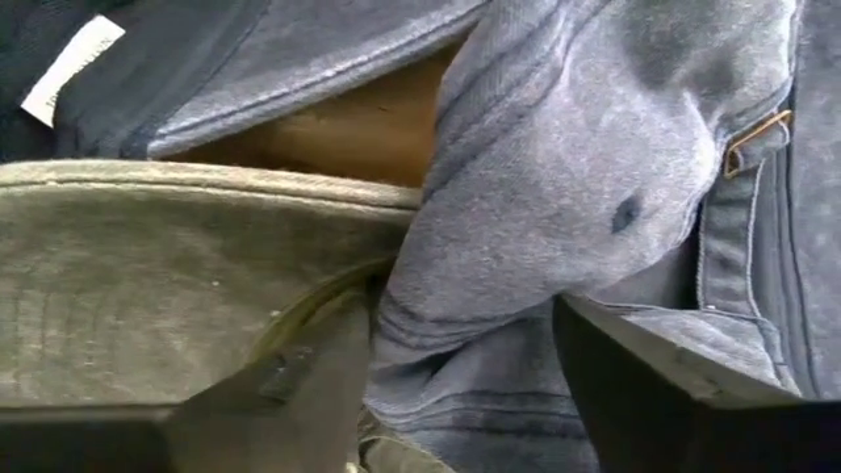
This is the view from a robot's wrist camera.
> I'm the arm. In my wrist camera, how far is the olive-green cap brim at pixel column 145, row 284 above or below where I'm pointing (mm)? Roughly is fine. Write numbers in words.
Up thirteen millimetres.
> My fingers vs the olive-green cap brim at pixel column 145, row 284: how far apart, left to right (mm)? Roughly is fine. Write numbers in words.
Left seventy-three millimetres.
